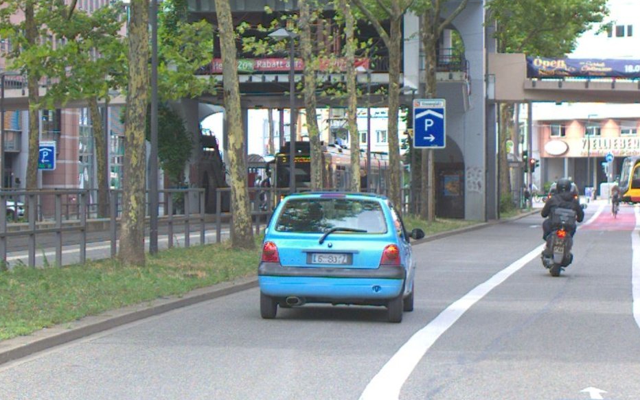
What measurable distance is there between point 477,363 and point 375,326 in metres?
4.27

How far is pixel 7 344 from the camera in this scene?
1968cm

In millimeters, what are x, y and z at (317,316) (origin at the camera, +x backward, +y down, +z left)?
(-25690, 1265, 29)

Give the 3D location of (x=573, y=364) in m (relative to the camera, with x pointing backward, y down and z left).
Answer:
(-20.00, 1.39, -2.14)

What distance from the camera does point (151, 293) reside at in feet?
88.4

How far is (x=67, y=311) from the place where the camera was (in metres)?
23.1

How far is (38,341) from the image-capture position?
1990 cm

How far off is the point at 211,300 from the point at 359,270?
3.92m

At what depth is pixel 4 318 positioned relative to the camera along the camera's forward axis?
21686mm

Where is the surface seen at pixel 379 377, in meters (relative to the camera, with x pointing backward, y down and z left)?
(-18.17, 1.36, -0.46)

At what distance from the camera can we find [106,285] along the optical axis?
91.7 feet

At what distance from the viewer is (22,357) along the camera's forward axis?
18.8m

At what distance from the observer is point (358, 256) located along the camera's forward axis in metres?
24.6

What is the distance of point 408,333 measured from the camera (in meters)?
23.2
